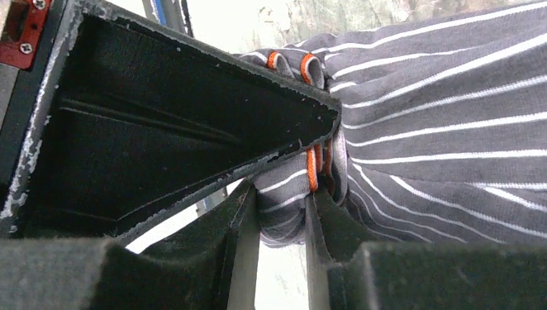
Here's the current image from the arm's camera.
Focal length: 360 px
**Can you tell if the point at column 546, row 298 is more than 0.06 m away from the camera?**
nope

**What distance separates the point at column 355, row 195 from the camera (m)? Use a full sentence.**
The camera is separated from the point at column 355, row 195 by 0.113 m.

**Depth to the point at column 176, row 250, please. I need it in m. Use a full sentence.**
The point at column 176, row 250 lies at roughly 0.073 m from the camera.

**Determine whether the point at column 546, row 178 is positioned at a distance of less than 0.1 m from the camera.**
yep

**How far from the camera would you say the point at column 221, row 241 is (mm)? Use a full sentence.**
The point at column 221, row 241 lies at roughly 80 mm from the camera.

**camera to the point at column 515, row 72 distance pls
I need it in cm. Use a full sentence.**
Looking through the camera, the point at column 515, row 72 is about 6.5 cm away.

